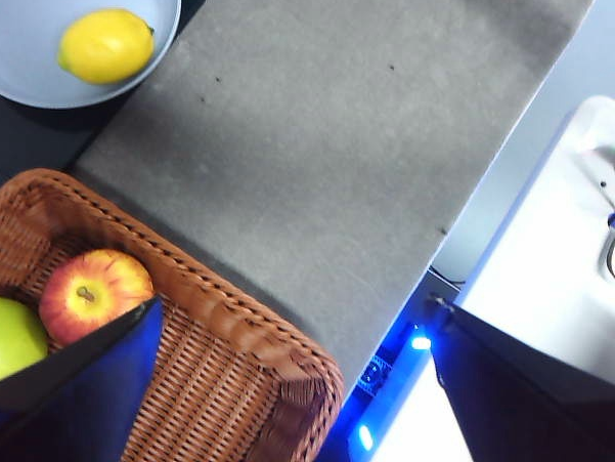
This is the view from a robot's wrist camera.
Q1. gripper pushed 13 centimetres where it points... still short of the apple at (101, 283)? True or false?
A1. True

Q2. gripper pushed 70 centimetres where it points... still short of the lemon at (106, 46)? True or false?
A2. False

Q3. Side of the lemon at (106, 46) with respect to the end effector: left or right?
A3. Left

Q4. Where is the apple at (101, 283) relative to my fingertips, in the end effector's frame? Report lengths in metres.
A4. Left: 0.133 metres, down: 0.084 metres, forward: 0.170 metres

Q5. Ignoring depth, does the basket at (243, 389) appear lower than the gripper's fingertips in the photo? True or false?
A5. True

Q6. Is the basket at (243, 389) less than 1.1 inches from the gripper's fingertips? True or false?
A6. False

